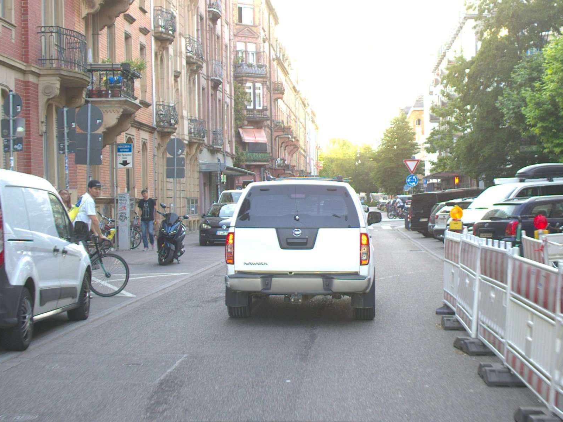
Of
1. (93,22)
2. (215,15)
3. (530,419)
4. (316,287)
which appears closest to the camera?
(530,419)

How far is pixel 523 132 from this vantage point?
58743 mm

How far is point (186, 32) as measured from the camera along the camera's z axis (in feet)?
169

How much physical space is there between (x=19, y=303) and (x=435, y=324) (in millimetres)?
5774

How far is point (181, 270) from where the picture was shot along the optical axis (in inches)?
991

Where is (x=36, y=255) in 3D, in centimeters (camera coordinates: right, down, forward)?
(-245, 44, 1204)

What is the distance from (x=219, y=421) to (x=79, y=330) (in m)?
5.83

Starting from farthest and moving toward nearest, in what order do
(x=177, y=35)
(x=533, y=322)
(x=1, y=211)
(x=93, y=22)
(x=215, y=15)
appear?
(x=215, y=15), (x=177, y=35), (x=93, y=22), (x=1, y=211), (x=533, y=322)

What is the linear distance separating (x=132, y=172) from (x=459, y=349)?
27.3 metres

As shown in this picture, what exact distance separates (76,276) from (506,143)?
46.2m

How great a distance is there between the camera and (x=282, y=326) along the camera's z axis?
47.6ft

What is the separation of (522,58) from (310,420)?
5353cm

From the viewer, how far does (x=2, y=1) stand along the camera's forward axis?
25.4m

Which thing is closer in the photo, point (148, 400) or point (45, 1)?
point (148, 400)

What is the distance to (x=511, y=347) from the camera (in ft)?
33.1

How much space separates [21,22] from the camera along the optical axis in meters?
26.4

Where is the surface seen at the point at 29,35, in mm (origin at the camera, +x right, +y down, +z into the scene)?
(-5693, -3926, 27105)

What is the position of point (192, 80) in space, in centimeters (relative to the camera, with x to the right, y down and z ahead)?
(-385, -560, 5195)

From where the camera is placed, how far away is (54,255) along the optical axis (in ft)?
41.8

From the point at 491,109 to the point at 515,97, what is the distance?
4.26 feet

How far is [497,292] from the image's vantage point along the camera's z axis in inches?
448

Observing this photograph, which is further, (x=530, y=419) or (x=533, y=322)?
(x=533, y=322)
